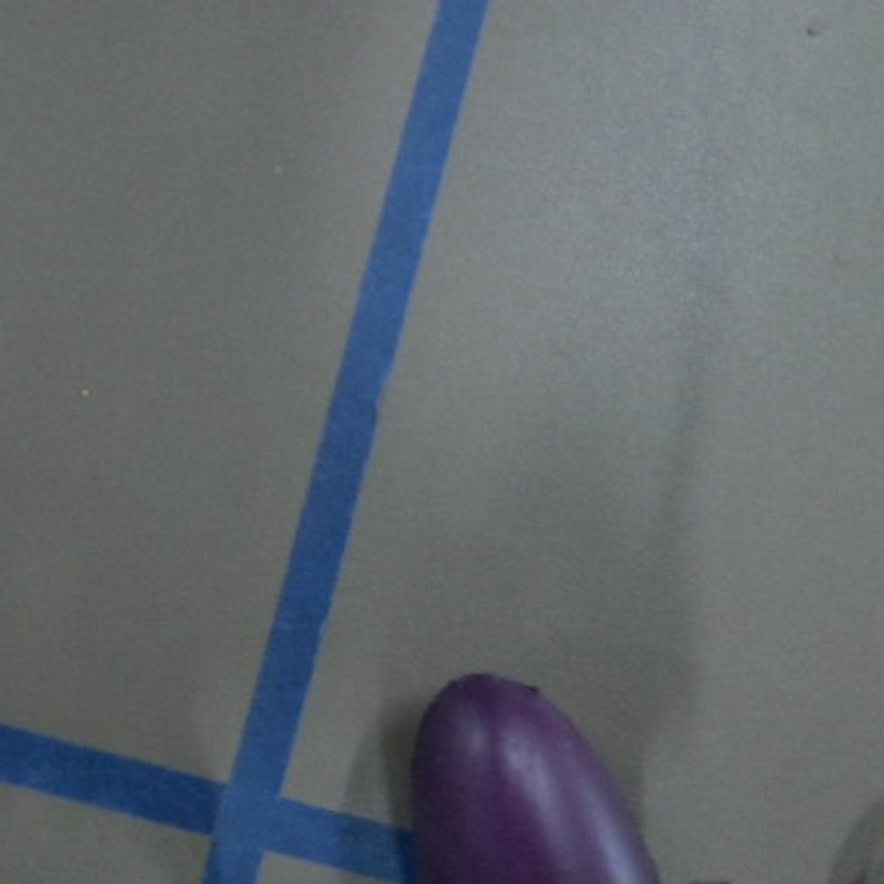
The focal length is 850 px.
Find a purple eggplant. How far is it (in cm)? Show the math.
Location: (516, 802)
Edge pixels: (413, 779), (612, 779)
Size in pixels = 612 - 413 = 199 px
Physical size ≈ 3.4 cm
Distance = focal length · physical size / size in pixels = 850 · 3.4 / 199 = 14.5 cm
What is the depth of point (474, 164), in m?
0.18
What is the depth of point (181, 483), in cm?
16.5
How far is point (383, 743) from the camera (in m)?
0.16
